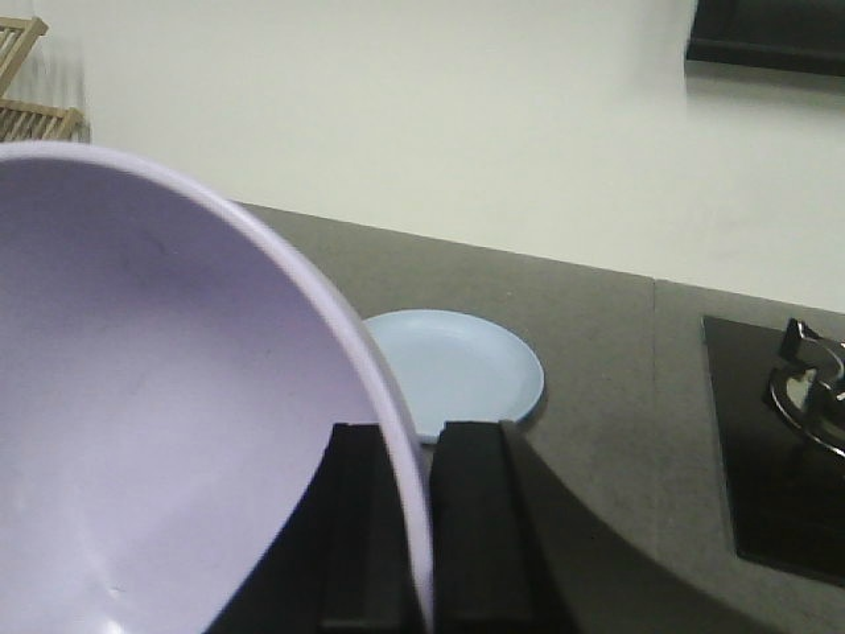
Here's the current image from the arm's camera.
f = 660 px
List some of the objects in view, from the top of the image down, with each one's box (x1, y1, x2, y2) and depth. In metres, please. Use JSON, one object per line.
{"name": "wooden dish rack", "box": [0, 17, 83, 143], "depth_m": 1.122}
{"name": "light blue plate", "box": [366, 309, 544, 444], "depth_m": 0.684}

